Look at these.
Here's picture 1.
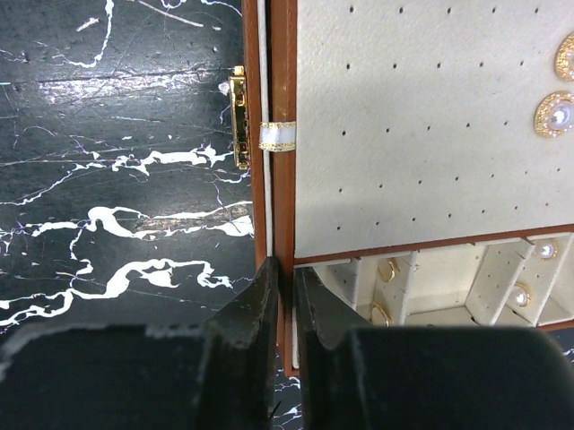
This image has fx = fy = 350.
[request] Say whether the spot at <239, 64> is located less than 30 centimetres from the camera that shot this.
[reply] Yes.
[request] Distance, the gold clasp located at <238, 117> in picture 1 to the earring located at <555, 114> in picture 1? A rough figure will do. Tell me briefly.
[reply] Roughly 11 centimetres.
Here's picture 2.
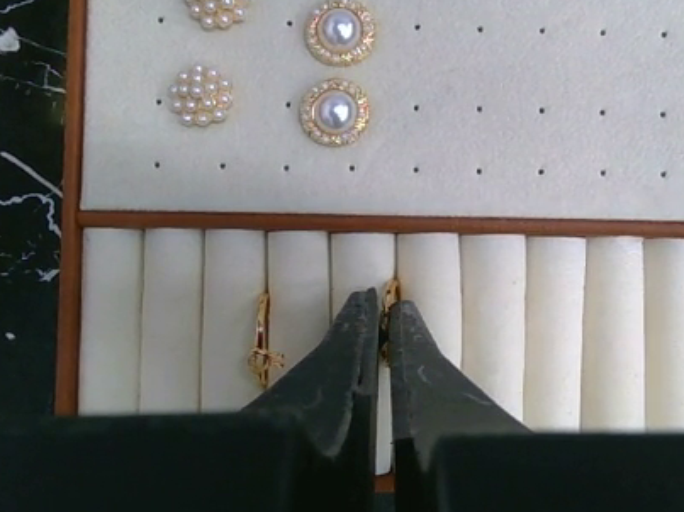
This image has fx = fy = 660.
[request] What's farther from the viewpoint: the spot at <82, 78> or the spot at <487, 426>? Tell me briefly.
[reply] The spot at <82, 78> is more distant.
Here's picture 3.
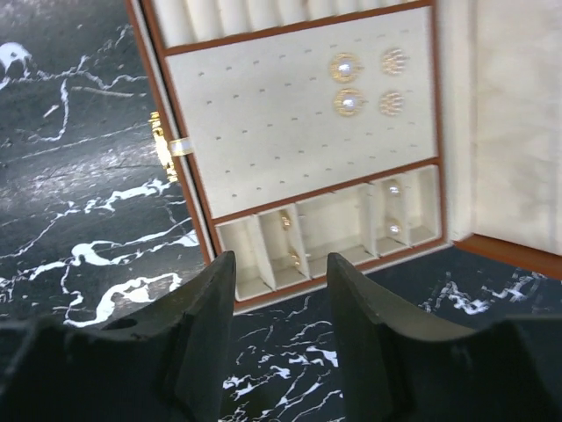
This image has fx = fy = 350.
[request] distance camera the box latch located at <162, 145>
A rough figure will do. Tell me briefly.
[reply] Approximately 19 centimetres.
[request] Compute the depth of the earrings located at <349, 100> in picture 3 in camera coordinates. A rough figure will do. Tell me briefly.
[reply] Roughly 20 centimetres from the viewpoint.
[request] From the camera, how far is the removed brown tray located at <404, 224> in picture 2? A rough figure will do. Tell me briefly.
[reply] Depth: 15 centimetres.
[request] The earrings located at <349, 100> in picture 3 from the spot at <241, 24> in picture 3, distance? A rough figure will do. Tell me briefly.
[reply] roughly 7 centimetres
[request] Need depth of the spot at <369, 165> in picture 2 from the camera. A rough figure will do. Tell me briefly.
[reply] Somewhere near 15 centimetres.
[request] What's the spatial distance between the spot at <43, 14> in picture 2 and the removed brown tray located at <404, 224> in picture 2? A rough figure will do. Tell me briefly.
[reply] About 11 centimetres.
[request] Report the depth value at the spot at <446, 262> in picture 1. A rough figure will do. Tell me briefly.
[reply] I'd say 17 centimetres.
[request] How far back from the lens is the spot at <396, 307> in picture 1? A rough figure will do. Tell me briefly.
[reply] It's roughly 15 centimetres from the lens.
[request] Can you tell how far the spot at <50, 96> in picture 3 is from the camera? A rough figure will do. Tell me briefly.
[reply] Maybe 21 centimetres.
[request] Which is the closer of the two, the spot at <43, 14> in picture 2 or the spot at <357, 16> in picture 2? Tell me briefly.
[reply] Going with the spot at <357, 16> in picture 2.
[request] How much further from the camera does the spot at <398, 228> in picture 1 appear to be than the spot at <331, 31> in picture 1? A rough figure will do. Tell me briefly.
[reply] Roughly 3 centimetres farther from the camera.
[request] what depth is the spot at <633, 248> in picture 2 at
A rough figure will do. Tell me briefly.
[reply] Depth: 15 centimetres.
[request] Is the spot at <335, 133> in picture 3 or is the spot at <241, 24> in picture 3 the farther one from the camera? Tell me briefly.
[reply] I'd go with the spot at <335, 133> in picture 3.
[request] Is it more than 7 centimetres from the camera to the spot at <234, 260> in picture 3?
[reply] Yes.
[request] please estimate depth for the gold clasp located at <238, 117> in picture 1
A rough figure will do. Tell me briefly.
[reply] Approximately 13 centimetres.
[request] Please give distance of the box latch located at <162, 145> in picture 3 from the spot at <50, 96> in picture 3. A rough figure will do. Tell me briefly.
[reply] Straight line: 9 centimetres.
